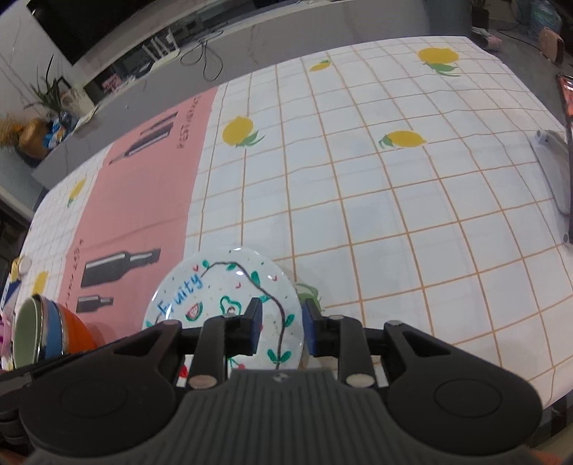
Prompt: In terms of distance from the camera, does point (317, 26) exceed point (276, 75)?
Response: Yes.

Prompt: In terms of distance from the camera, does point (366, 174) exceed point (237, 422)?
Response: Yes.

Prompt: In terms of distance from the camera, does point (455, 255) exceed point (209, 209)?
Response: No.

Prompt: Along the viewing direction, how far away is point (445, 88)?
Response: 0.275m.

